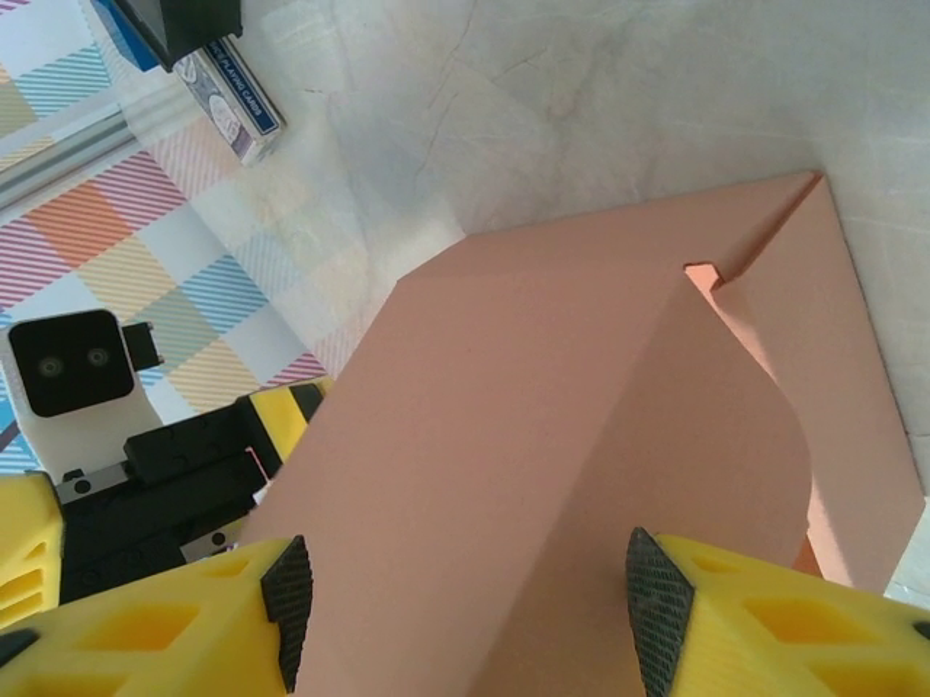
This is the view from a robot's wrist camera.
1. What is the depth value of the paper box near (547, 395) (centimeters)? A rough figure will do.
Looks like 12 centimetres.
2. The paper box near (547, 395): does the gripper go up or down in its camera picture to point straight at it?
Up, in its own frame.
3. Does reaching the paper box near (547, 395) mean moving the hand left or right?
The paper box near (547, 395)? right.
